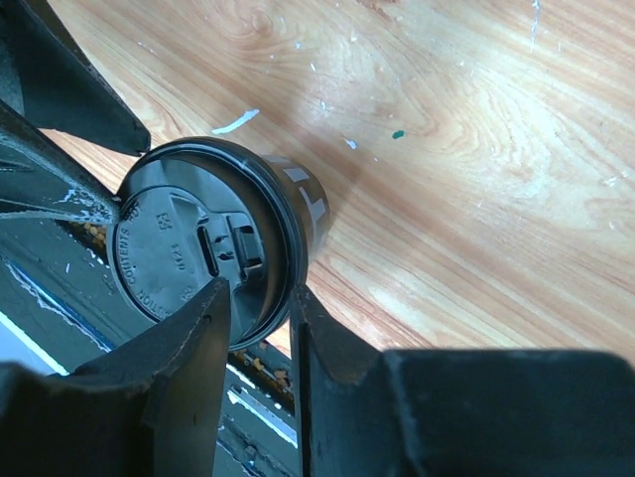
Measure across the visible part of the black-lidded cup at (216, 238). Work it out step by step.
Real size ~ 7.7 cm
Edge pixels: (123, 204), (307, 271)
Apparent size = sqrt((307 - 123)**2 + (271 - 204)**2) = 196 px
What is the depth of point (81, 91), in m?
0.179
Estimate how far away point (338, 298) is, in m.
0.258
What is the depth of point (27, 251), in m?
0.355
